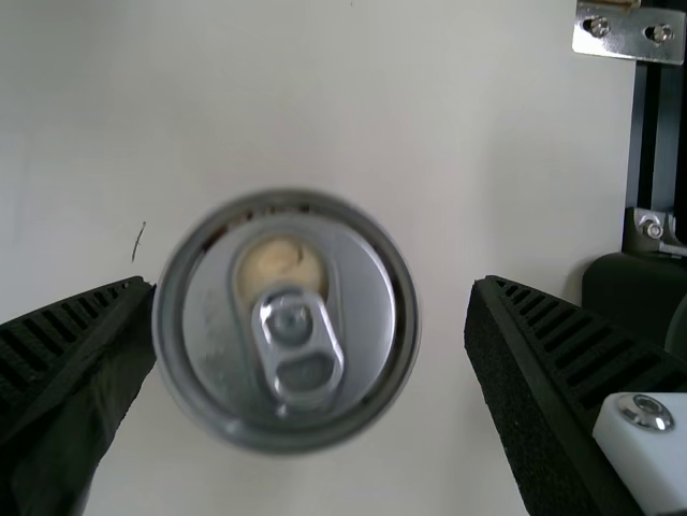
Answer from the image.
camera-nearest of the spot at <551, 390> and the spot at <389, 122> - The spot at <551, 390>.
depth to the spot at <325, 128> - 9.5 in.
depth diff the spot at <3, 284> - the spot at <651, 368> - 6.1 in.
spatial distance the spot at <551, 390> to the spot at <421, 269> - 6.5 in.
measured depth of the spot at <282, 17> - 9.6 in.
